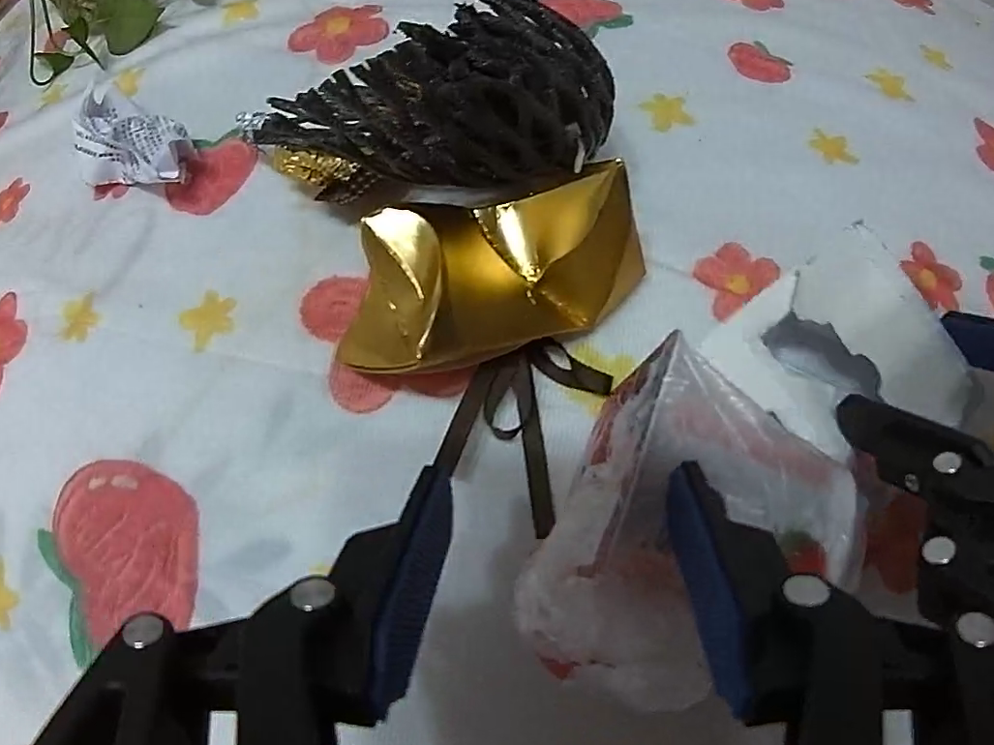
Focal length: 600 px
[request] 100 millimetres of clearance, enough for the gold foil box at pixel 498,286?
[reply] Yes.
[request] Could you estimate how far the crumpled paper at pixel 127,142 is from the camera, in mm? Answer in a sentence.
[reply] The camera sees the crumpled paper at pixel 127,142 at a depth of 202 millimetres.
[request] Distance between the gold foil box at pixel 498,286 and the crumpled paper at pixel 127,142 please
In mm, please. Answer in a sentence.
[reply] Measured in 3D, the distance from the gold foil box at pixel 498,286 to the crumpled paper at pixel 127,142 is 191 millimetres.
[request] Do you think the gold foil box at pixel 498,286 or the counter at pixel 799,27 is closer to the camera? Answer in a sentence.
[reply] Between the gold foil box at pixel 498,286 and the counter at pixel 799,27, the lens is nearest to the gold foil box.
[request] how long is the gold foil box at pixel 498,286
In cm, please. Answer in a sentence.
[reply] Tip to tip, the gold foil box at pixel 498,286 measures about 8.9 centimetres.
